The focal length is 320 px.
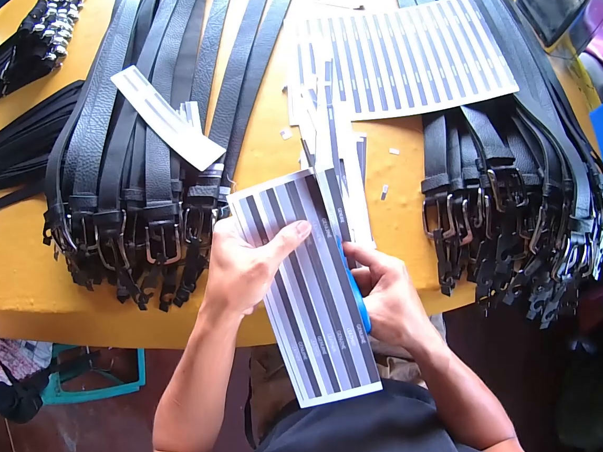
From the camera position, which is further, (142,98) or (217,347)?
(142,98)

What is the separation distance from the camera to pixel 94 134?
0.390m

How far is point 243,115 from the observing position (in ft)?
1.468

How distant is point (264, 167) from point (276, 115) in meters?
0.082

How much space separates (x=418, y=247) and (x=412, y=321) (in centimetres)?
13.6

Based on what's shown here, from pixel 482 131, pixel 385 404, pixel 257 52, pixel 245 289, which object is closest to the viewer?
pixel 245 289

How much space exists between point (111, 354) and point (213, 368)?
1.276 meters

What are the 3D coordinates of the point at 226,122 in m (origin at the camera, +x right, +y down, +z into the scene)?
(-0.108, -0.151, 0.443)

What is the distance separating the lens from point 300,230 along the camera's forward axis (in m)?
0.285

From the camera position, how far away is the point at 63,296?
42.5cm

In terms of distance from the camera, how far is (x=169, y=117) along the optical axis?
426 millimetres

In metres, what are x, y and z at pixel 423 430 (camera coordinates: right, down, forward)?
(0.147, 0.241, 0.309)

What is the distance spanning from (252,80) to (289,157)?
145 millimetres

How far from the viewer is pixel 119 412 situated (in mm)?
1247

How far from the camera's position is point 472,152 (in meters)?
0.383

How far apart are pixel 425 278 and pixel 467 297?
0.067 m

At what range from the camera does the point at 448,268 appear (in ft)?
1.208

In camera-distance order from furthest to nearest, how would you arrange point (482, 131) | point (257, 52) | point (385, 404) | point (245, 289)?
point (257, 52), point (385, 404), point (482, 131), point (245, 289)

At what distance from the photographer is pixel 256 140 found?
1.442 ft

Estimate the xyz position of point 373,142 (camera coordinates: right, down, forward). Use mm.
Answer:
(97, -113, 421)

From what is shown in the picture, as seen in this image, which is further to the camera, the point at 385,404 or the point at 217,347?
the point at 385,404

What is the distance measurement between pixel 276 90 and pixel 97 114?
281 mm

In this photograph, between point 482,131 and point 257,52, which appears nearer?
point 482,131
